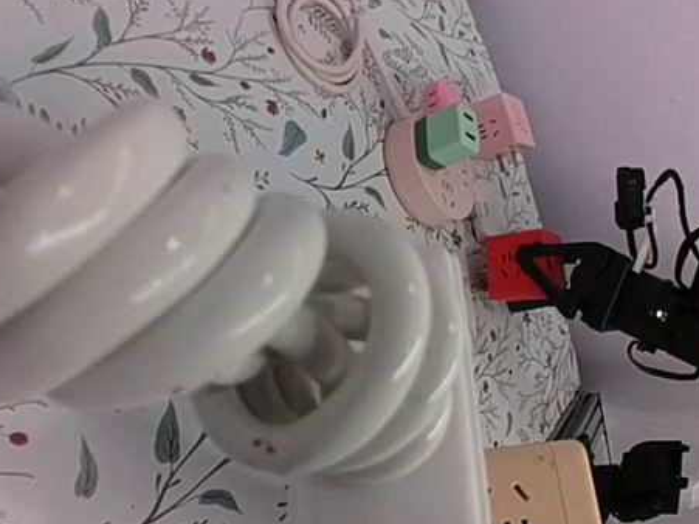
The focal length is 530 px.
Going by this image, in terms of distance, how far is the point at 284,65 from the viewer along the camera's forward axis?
356mm

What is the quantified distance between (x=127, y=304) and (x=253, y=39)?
1.084 ft

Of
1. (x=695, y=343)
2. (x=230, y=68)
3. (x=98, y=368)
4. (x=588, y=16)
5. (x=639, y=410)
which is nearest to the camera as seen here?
(x=98, y=368)

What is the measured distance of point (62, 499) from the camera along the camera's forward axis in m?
0.184

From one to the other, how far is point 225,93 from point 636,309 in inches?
13.67

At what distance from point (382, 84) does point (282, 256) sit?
0.425 meters

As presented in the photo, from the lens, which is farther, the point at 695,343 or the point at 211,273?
the point at 695,343

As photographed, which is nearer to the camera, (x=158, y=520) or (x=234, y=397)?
(x=234, y=397)

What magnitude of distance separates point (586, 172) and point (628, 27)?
223mm

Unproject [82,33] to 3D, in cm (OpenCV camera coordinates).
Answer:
(-14.1, -12.0, 23.8)

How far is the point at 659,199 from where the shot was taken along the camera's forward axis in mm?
632

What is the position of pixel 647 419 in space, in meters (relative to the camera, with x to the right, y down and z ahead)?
(0.460, 0.243, 0.705)

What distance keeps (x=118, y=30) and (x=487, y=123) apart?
1.287ft

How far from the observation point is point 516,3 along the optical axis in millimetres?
713

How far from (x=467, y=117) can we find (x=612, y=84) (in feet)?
1.307

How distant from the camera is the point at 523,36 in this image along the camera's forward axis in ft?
2.350

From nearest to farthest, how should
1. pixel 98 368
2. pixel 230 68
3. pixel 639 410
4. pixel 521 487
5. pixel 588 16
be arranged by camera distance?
pixel 98 368
pixel 521 487
pixel 230 68
pixel 588 16
pixel 639 410

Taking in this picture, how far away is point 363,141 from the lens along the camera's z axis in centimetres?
40.7

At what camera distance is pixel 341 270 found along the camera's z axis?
0.066 meters

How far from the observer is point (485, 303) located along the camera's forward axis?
1.668 feet

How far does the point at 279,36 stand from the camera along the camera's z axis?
0.359 m

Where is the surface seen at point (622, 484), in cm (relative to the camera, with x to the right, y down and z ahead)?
(30.4, 25.0, 50.3)

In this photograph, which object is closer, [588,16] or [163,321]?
[163,321]
